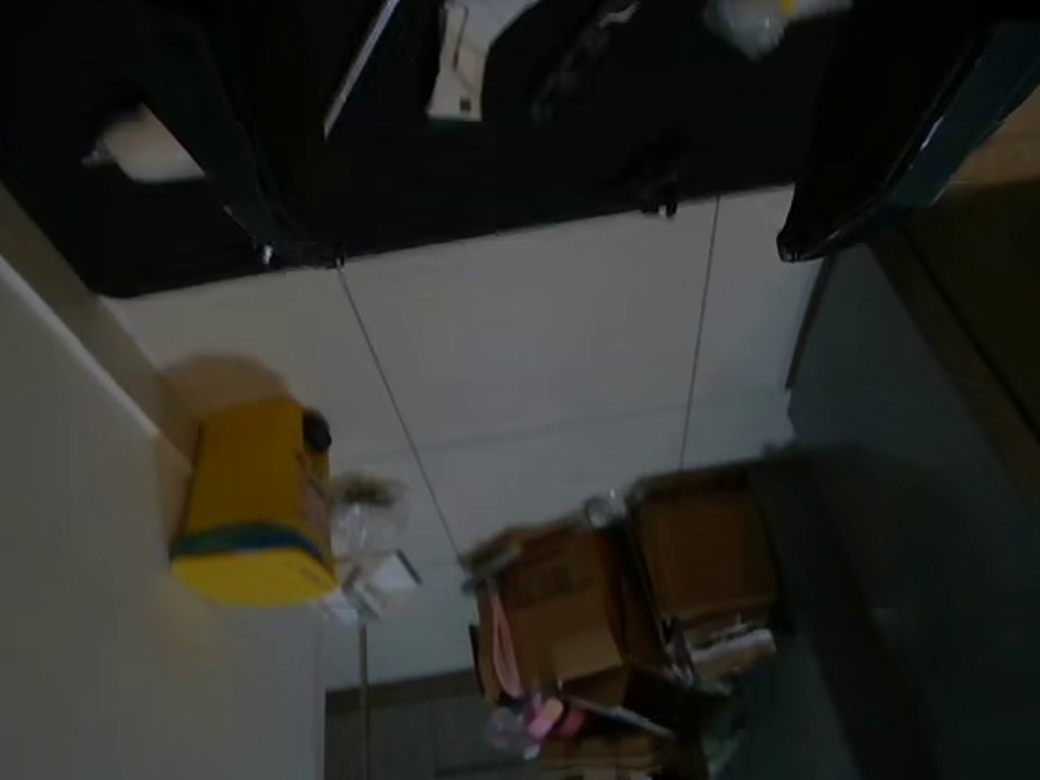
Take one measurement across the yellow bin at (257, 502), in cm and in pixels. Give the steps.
Physical span: about 21.5 cm
Edge pixels: (187, 506), (327, 499)
Apparent span = sqrt((327 - 187)^2 + (506 - 499)^2) = 140 px
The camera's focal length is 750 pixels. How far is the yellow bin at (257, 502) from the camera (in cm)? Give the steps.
Depth = focal length * physical span / apparent span = 750 * 21.5 / 140 = 115.2 cm
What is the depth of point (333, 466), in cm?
141.5
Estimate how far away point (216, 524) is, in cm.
110.4
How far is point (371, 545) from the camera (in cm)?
147.7
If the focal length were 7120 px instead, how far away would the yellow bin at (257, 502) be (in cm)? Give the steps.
Depth = focal length * physical span / apparent span = 7120 * 21.5 / 140 = 1093.4 cm
